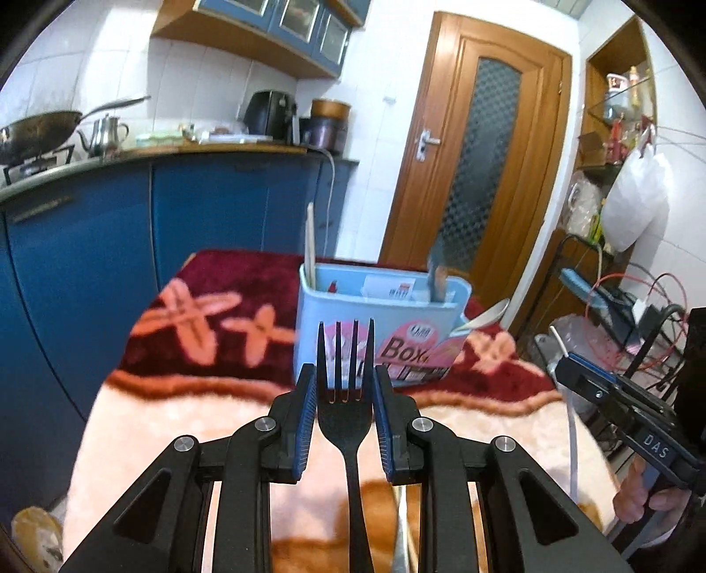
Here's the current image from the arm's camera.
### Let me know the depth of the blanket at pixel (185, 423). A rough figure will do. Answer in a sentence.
Its depth is about 7 inches.

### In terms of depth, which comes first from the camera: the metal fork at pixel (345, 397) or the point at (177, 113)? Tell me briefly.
Closer: the metal fork at pixel (345, 397)

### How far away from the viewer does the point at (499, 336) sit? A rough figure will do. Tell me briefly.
About 16 inches from the camera.

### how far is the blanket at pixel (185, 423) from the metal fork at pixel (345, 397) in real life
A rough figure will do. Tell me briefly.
About 6 inches.

